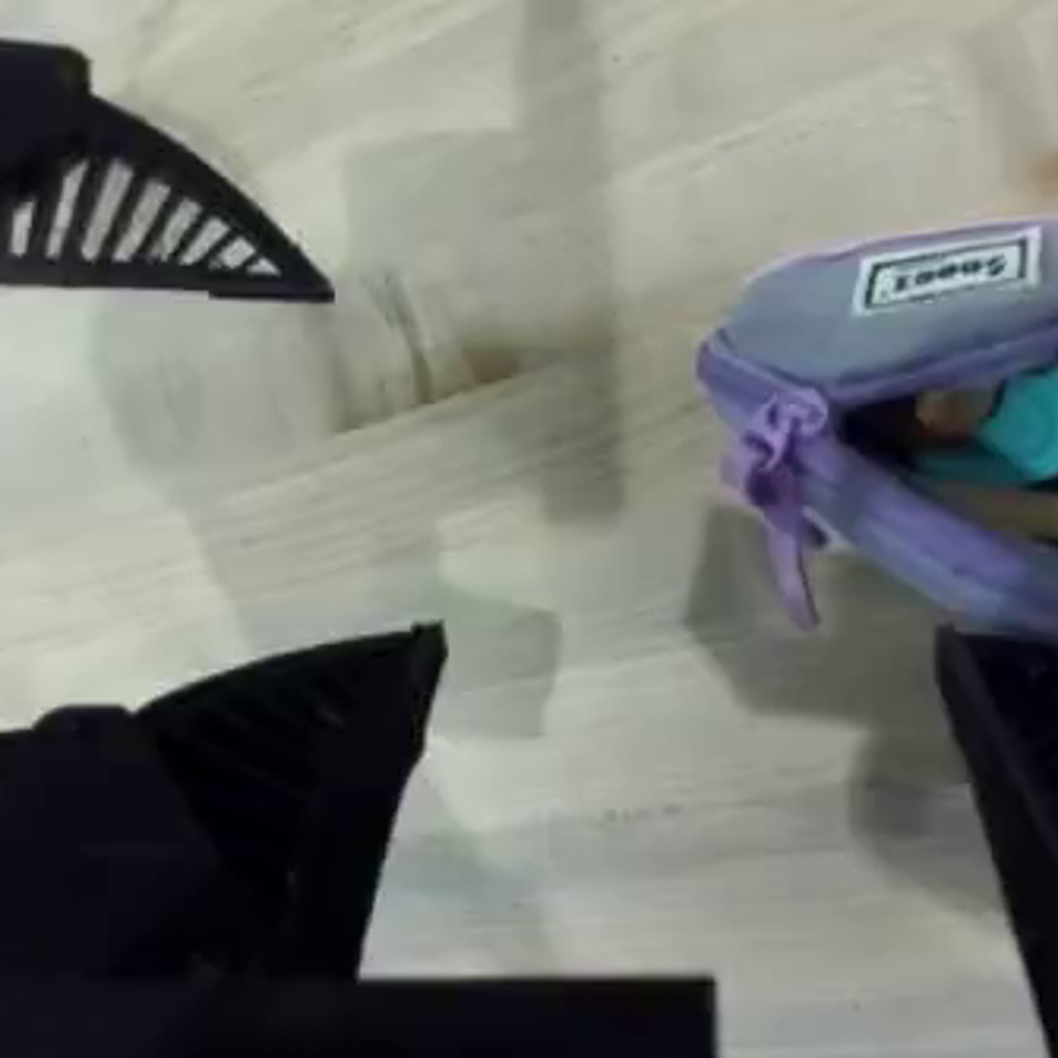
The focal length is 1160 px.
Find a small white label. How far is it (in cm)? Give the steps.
Location: (911, 273)
Edges: (857, 287), (1040, 255)
Apparent size = √((1040 − 857)² + (287 − 255)²) = 186 px
Real size ≈ 3.9 cm
Distance from the camera = focal length × real size / apparent size = 1160 × 3.9 / 186 = 24.3 cm
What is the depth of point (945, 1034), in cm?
31.8
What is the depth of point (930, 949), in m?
0.318
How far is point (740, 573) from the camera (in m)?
0.329
